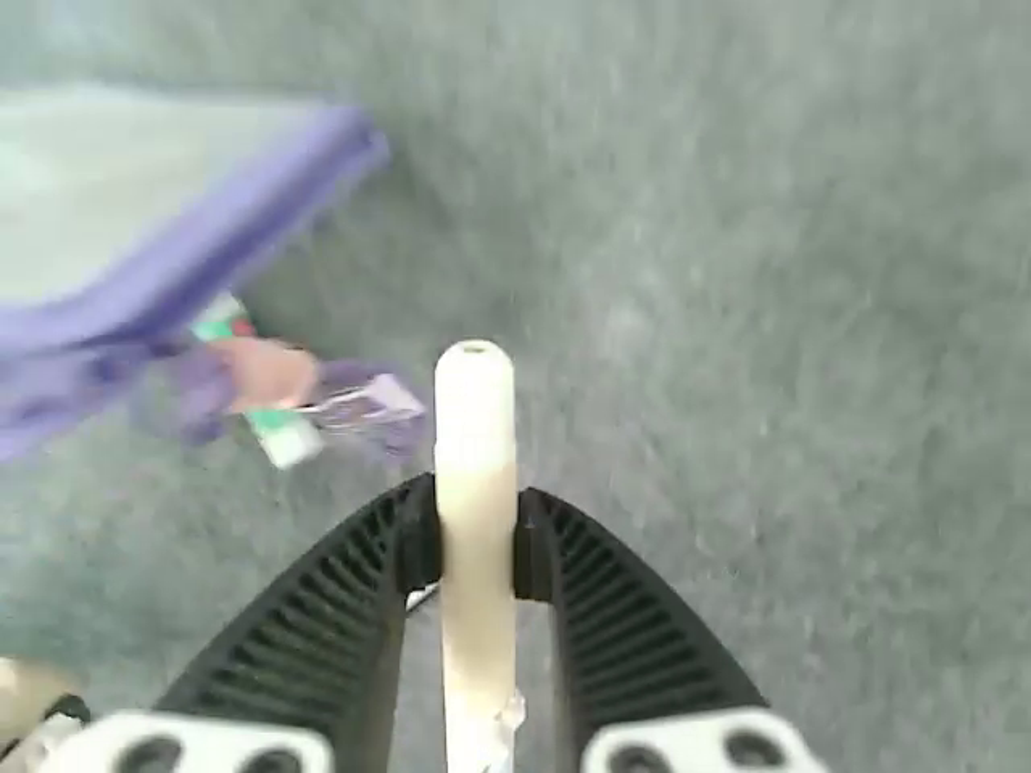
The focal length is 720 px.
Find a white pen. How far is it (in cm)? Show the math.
Pixel: (476, 425)
Endpoints: (442, 557), (513, 555)
Size in the image = sqrt((513 - 442)^2 + (557 - 555)^2) = 71 px
Real size: about 1.3 cm
Depth = focal length * real size / size in the image = 720 * 1.3 / 71 = 13.2 cm
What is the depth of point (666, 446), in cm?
28.4
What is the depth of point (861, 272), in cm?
28.3
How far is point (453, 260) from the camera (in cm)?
28.5
